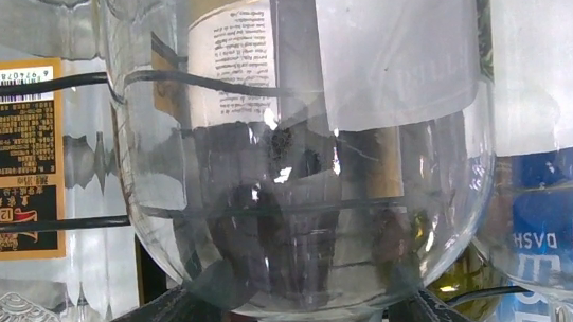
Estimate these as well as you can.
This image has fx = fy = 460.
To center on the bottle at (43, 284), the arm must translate left.
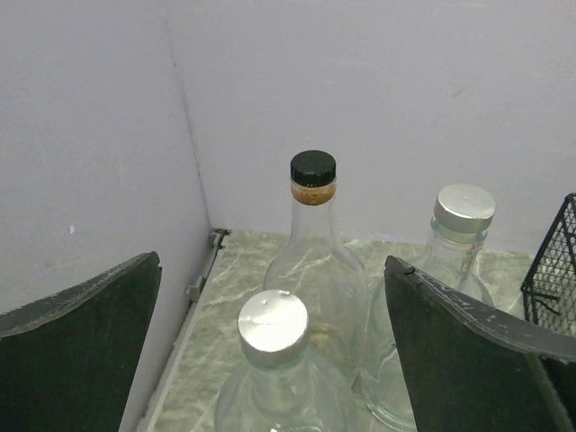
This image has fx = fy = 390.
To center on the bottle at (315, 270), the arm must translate right.
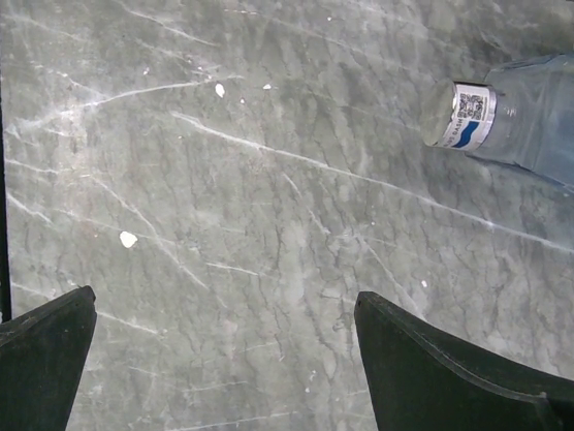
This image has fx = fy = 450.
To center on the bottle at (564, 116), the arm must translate right.
